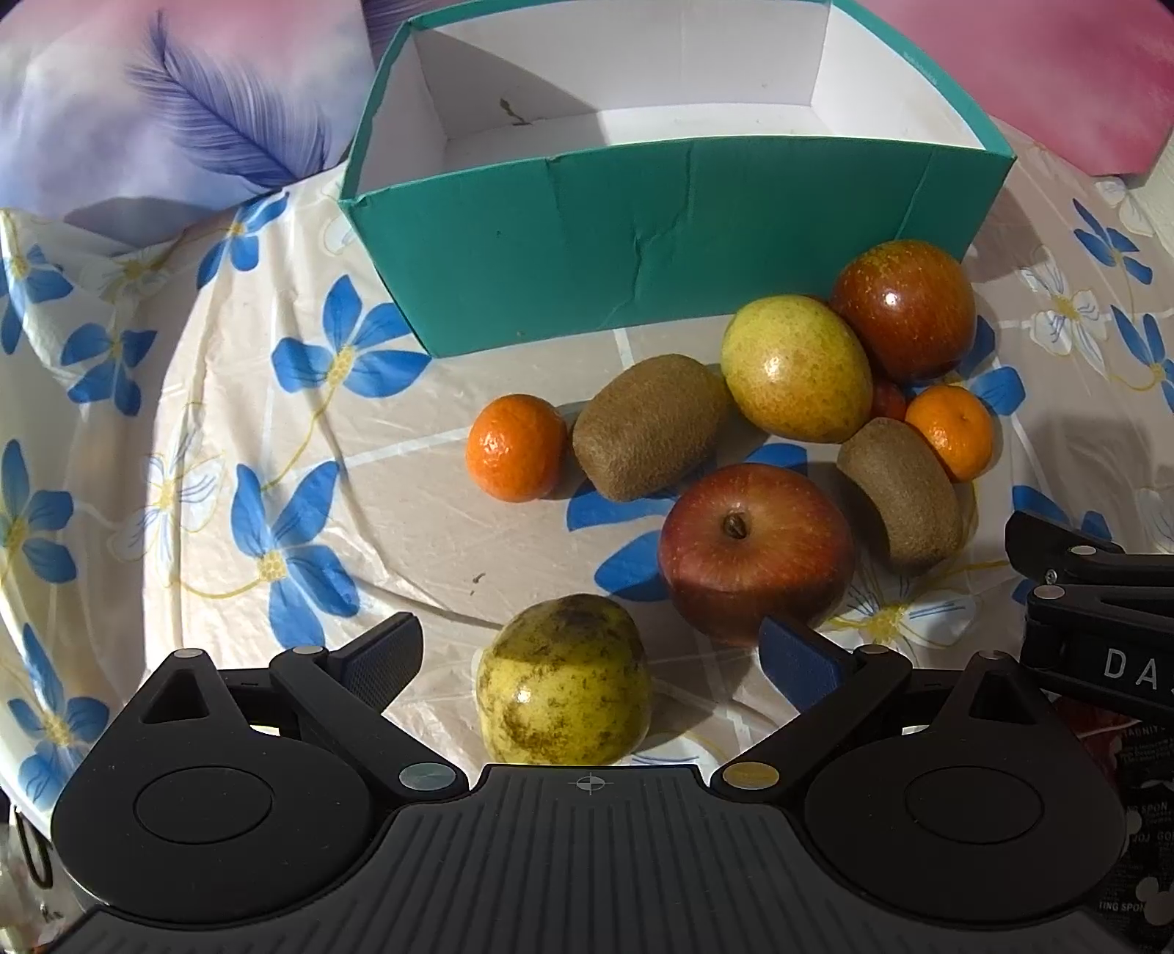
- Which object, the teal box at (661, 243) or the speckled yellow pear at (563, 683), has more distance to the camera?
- The teal box, by depth.
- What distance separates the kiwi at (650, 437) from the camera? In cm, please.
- Close to 20.1 centimeters.
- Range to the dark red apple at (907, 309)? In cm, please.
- About 18.7 centimeters from the camera.
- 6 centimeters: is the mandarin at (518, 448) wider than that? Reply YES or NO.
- NO
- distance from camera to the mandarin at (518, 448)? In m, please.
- Roughly 0.201 meters from the viewpoint.
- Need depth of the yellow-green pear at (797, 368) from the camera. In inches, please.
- Around 7.5 inches.
